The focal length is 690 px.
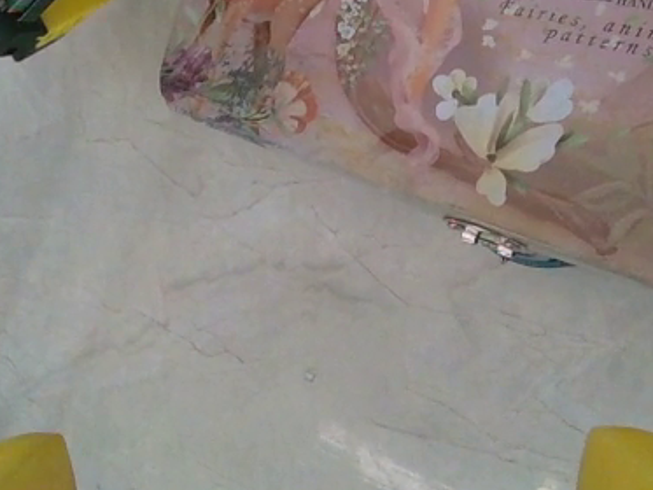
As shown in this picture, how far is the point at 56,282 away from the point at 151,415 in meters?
0.103

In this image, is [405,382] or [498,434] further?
[405,382]

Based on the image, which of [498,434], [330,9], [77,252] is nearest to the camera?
[330,9]

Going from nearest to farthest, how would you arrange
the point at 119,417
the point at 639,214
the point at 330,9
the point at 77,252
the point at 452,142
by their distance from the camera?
the point at 639,214
the point at 452,142
the point at 330,9
the point at 119,417
the point at 77,252

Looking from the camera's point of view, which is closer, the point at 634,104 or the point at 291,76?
the point at 634,104

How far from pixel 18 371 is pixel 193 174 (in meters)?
0.177

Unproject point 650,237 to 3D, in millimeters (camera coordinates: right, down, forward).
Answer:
(69, -2, 148)

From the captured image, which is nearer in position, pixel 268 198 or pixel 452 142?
pixel 452 142

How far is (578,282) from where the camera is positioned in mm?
237

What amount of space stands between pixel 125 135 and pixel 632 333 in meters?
0.264

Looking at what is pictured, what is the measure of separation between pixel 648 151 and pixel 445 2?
0.063m

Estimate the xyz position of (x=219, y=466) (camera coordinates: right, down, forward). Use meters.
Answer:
(-0.049, 0.102, 0.321)

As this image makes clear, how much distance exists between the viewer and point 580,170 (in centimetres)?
15.6

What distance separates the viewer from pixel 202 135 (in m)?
0.334

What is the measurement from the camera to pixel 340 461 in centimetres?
28.6

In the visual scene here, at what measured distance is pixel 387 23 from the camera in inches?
7.25

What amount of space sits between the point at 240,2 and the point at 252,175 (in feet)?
0.377

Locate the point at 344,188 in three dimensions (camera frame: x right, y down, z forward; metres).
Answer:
(0.007, -0.024, 0.290)

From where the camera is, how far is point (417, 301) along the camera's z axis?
27.0 centimetres

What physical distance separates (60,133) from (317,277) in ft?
0.651

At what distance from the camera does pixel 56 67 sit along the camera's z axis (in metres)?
0.400

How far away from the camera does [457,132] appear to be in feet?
0.565

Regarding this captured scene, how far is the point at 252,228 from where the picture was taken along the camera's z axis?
31.5 cm
